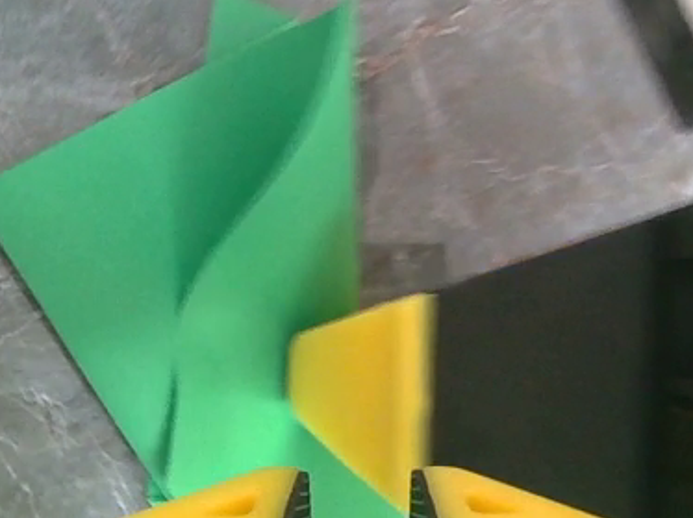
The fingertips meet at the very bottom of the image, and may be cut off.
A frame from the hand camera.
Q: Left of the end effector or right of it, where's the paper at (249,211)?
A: left
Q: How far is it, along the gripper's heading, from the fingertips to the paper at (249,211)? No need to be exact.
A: 0.06m
